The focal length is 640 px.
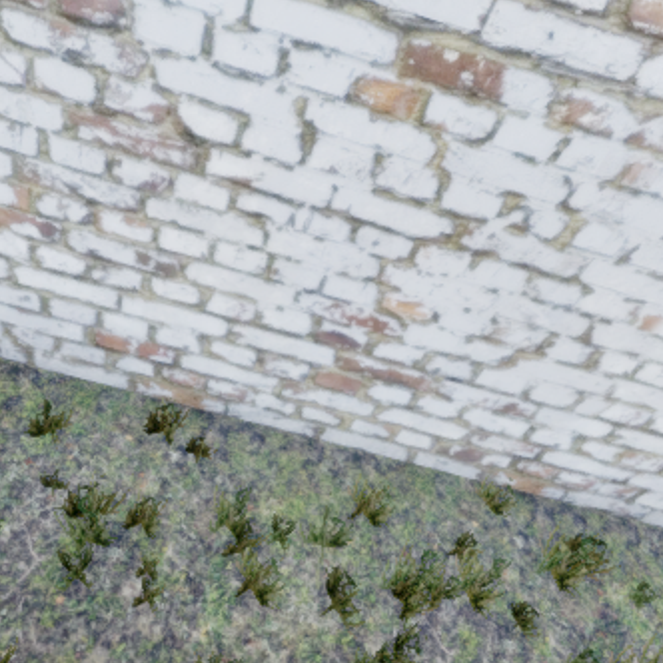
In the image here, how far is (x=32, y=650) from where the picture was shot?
13.6ft

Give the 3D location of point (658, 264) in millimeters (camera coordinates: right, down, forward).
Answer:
(2022, -435, 4029)

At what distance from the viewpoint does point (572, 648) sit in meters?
5.26

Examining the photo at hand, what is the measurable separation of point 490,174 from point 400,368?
1.81 metres

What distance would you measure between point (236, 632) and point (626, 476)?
3.47 m

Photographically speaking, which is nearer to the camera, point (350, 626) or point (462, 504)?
point (350, 626)

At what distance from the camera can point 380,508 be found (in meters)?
5.24

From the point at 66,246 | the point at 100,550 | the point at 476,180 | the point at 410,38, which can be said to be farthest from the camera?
the point at 100,550

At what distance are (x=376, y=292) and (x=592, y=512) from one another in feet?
10.9

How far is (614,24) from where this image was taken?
9.80 feet

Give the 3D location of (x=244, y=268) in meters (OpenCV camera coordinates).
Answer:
(-0.60, -0.45, 4.35)

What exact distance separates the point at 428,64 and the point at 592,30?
789mm

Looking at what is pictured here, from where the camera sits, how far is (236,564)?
15.9 ft

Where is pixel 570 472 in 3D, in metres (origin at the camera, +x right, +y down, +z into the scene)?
(2.05, 1.18, 5.77)

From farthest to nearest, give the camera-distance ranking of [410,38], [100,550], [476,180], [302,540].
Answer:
[302,540] → [100,550] → [476,180] → [410,38]

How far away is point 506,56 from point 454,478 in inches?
153

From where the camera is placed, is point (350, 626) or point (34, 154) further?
point (350, 626)

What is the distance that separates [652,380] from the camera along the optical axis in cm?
481

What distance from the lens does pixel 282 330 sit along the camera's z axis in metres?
4.77

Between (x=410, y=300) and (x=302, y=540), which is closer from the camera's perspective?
(x=410, y=300)

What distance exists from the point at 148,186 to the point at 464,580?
12.1 ft

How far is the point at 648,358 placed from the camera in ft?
15.2

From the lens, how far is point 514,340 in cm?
463
